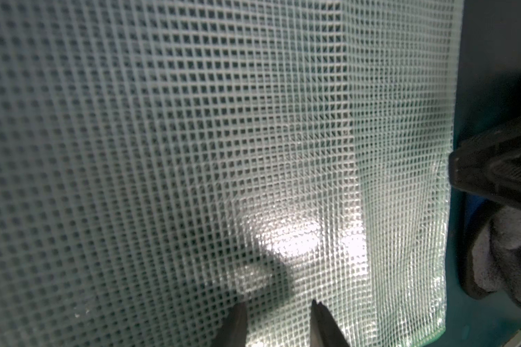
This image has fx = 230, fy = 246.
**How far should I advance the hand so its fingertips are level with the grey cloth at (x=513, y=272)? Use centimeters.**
Around 5.1 cm.

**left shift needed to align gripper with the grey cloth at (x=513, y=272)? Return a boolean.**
False

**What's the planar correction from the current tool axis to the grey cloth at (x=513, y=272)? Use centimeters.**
Right 15.2 cm and down 2.8 cm.

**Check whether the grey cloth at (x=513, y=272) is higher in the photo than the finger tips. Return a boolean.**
True.

